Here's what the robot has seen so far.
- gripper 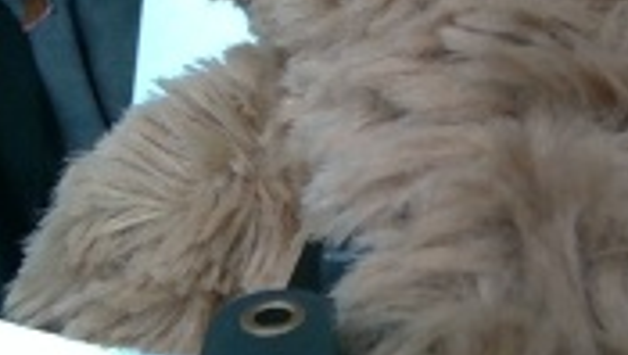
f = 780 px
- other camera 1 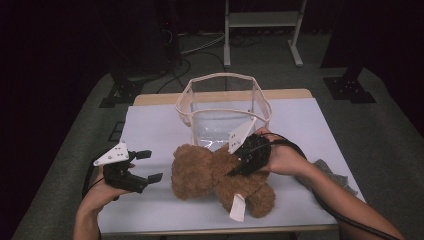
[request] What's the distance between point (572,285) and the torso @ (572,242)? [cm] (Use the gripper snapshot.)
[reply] 0.4 cm
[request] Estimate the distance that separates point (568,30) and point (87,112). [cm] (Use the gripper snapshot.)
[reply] 33.4 cm
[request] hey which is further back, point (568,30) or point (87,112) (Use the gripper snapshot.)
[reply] point (87,112)
